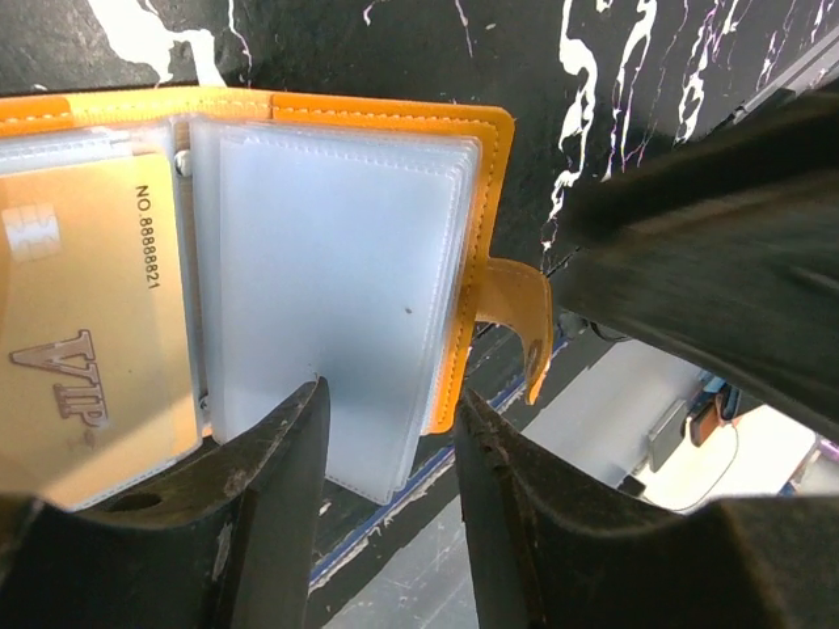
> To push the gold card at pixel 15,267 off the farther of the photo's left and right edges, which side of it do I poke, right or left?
left
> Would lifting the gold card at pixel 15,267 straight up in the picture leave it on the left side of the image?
yes
